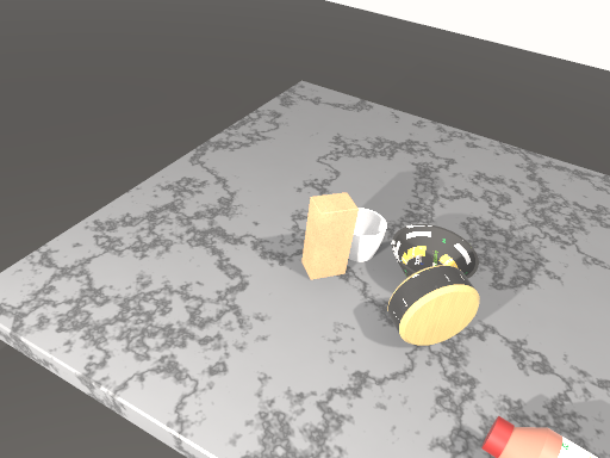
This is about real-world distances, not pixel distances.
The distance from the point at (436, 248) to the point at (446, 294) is 14.8 centimetres.
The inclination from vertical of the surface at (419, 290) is 51°.
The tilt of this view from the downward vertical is 51°.
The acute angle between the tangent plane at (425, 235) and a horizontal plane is 58°.
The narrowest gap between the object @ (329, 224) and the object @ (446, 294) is 8.3 centimetres.
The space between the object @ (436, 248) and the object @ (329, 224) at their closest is 4.7 centimetres.
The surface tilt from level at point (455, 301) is 90°.
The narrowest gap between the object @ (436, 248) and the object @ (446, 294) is 0.8 centimetres.
